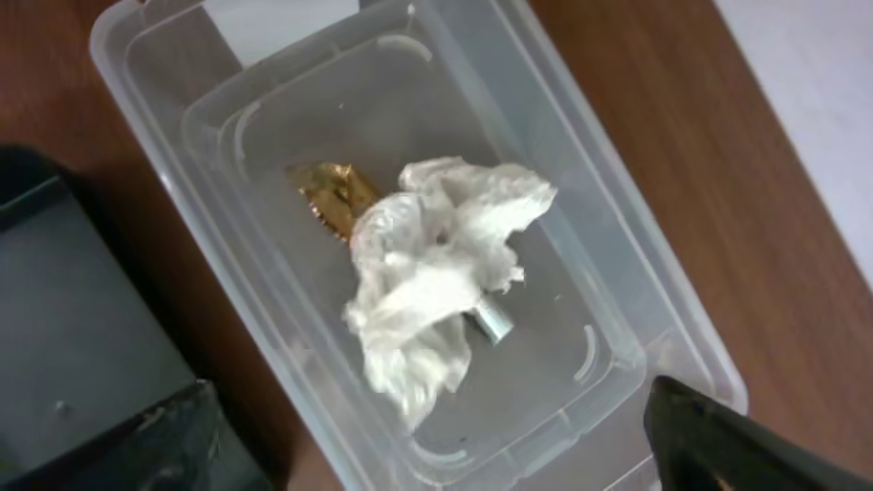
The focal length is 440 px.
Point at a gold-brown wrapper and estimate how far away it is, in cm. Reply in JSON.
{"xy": [337, 190], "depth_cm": 29.5}
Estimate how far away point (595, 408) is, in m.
0.318
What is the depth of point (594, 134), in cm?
24.8
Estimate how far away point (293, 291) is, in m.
0.295
